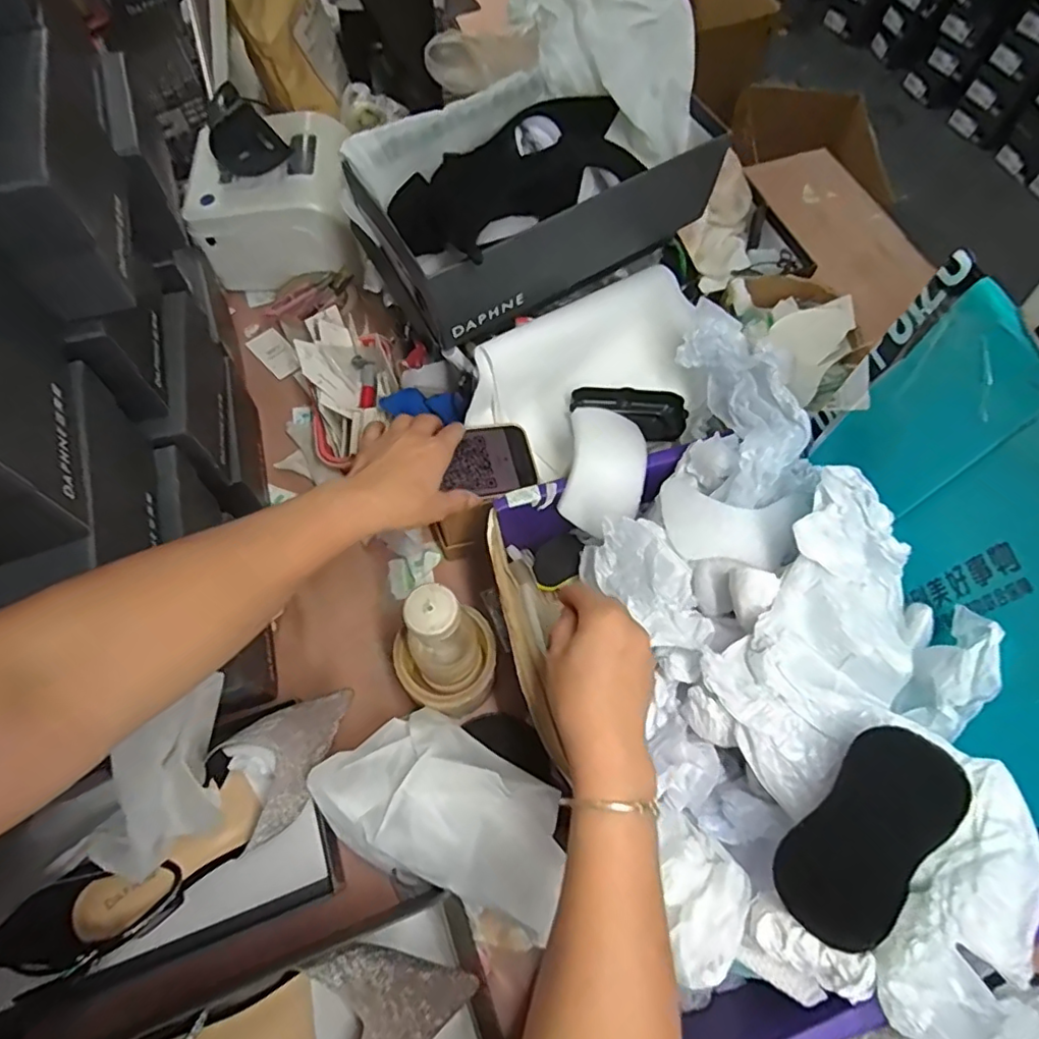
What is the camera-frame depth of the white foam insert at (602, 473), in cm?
50.8
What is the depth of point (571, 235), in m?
0.506
